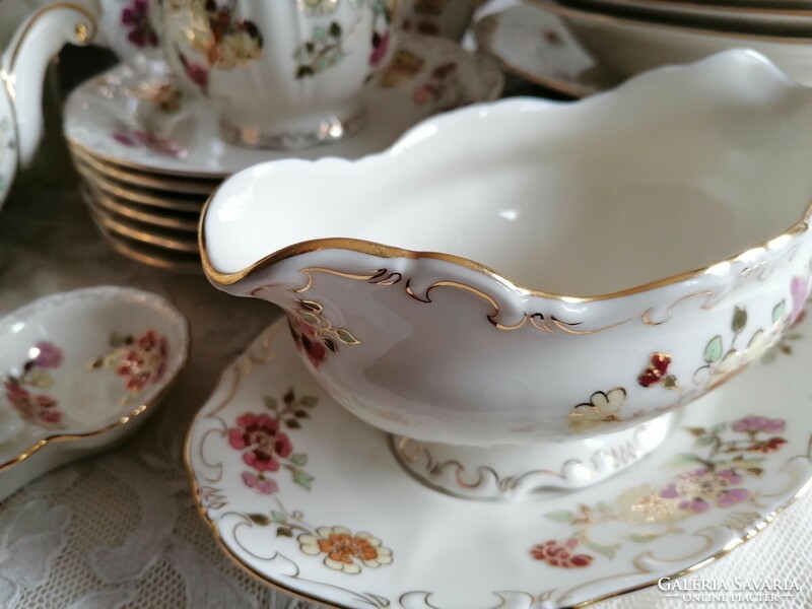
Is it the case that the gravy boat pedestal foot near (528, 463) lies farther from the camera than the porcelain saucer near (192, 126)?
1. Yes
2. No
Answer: 2. No
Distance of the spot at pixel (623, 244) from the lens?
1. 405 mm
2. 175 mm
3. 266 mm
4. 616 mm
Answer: 1. 405 mm
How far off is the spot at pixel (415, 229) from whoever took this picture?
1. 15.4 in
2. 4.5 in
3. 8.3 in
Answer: 1. 15.4 in
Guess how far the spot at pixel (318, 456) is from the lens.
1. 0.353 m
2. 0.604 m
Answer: 1. 0.353 m
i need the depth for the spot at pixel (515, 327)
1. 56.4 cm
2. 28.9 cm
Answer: 2. 28.9 cm
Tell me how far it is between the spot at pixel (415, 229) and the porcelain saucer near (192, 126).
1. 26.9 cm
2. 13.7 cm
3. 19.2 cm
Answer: 2. 13.7 cm
